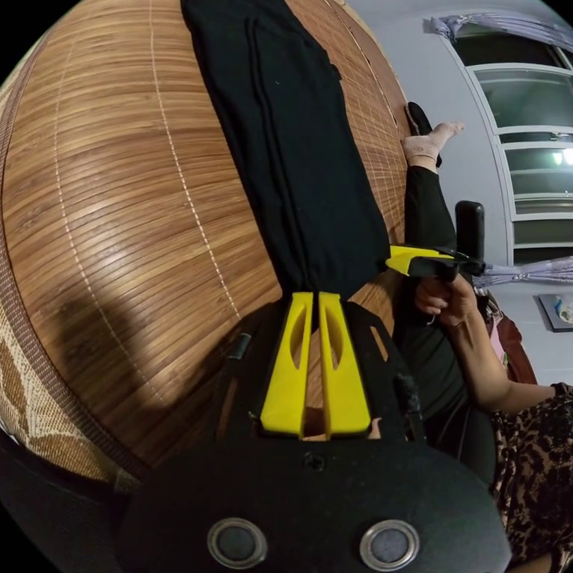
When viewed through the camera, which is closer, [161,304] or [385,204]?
[161,304]

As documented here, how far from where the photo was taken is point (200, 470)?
4.2 cm

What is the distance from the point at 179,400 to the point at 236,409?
0.210ft

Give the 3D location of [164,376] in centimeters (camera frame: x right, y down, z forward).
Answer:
(-6.8, 4.7, 9.9)

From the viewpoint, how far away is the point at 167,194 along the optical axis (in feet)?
0.343

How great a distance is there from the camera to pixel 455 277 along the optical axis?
0.221 metres

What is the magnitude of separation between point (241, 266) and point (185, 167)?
7.3 centimetres

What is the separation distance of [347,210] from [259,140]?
0.383 ft

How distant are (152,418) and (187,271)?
8.4 centimetres

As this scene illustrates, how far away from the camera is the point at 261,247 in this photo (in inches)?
5.97

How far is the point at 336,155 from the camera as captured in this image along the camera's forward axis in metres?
0.201

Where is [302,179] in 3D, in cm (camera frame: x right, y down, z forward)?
(1.1, -8.8, 16.2)

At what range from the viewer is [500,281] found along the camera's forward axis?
4.352ft

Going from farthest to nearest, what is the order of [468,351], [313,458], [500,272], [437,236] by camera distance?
1. [500,272]
2. [437,236]
3. [468,351]
4. [313,458]

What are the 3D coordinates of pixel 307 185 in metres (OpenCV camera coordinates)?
(0.016, -0.086, 0.167)

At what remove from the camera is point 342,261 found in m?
0.202

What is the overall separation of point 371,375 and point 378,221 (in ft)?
0.740

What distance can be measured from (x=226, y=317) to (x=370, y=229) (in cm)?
19.6

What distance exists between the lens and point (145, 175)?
94mm

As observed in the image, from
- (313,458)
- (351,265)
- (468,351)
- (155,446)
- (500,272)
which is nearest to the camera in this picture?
(313,458)

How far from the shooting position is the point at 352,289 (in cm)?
22.0

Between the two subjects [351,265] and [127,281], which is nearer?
[127,281]

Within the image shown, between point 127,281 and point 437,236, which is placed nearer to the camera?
point 127,281
